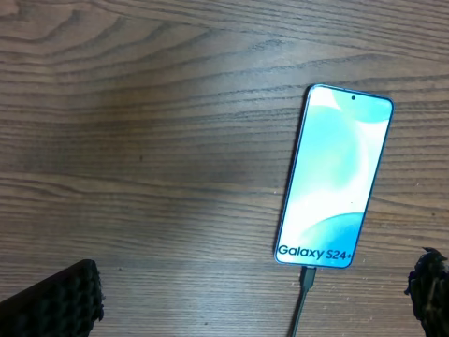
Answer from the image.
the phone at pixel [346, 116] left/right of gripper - Right.
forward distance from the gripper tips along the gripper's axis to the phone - 17.0 centimeters.
